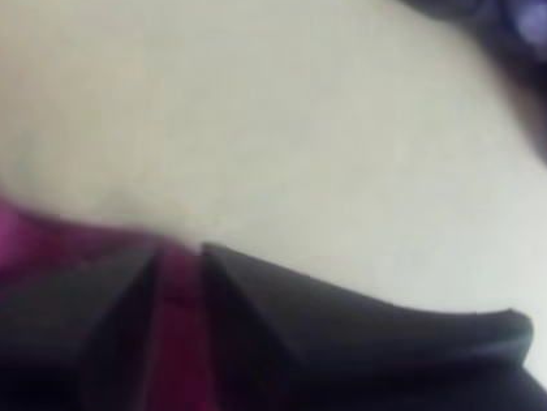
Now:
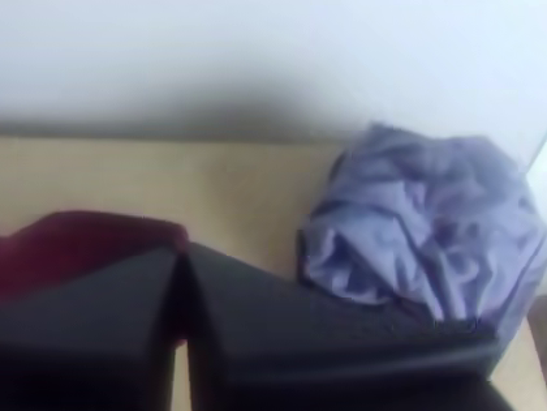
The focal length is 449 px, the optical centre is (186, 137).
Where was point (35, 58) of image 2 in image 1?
out of view
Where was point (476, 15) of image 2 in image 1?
out of view
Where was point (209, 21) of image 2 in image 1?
out of view
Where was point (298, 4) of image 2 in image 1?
out of view
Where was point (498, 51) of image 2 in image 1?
out of view
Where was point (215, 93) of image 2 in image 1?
out of view
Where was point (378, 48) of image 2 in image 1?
out of view
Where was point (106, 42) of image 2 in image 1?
out of view
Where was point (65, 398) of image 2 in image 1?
on the gripper
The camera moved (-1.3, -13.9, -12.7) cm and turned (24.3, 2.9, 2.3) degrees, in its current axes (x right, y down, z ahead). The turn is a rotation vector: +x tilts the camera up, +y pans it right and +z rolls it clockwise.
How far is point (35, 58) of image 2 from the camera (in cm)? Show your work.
In image 1: out of view, so can't triangulate
Estimated depth ≈ 59.6 cm
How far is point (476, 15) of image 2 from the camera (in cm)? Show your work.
In image 1: out of view, so can't triangulate
Estimated depth ≈ 50.3 cm
